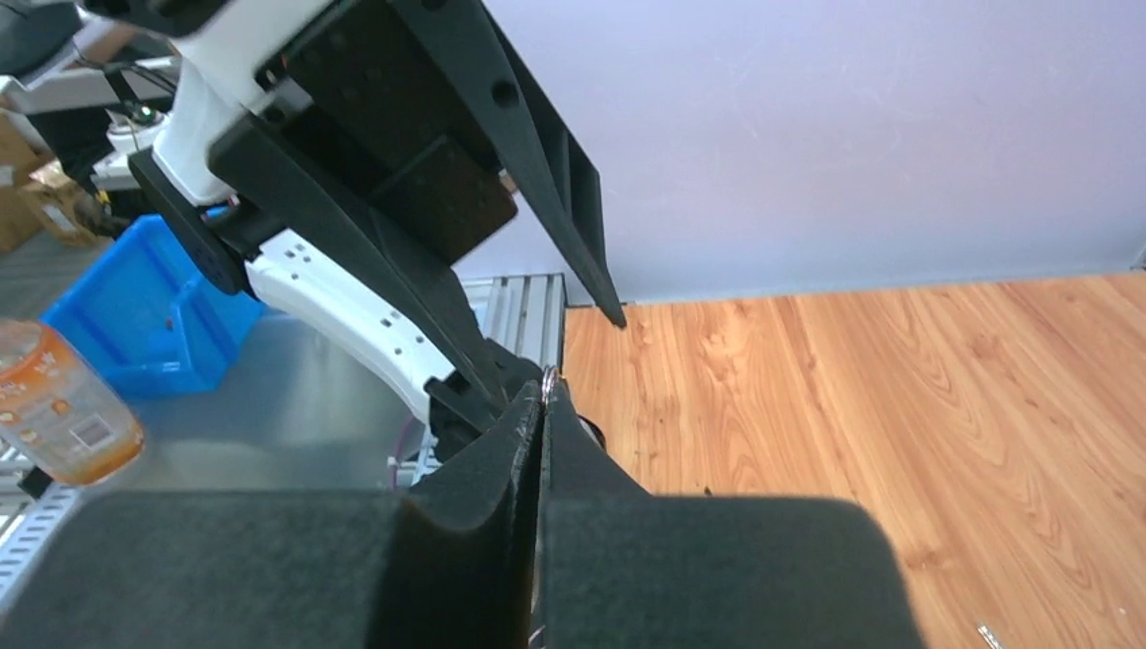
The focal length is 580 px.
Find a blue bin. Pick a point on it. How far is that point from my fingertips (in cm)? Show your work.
Where the fingertips would meet: pixel (544, 397), depth ≈ 14.9 cm
Blue bin: pixel (157, 327), depth ≈ 71.4 cm
Forward = object depth − fingertip depth = 71.4 − 14.9 = 56.5 cm
Right of the fingertips ≈ -50.2 cm
Down from the fingertips ≈ -1.1 cm
Distance = √(forward² + right² + down²) = √(56.5² + (-50.2)² + (-1.1)²) = 75.6 cm
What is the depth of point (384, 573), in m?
0.035
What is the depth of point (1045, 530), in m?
0.440
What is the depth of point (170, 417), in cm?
62.8
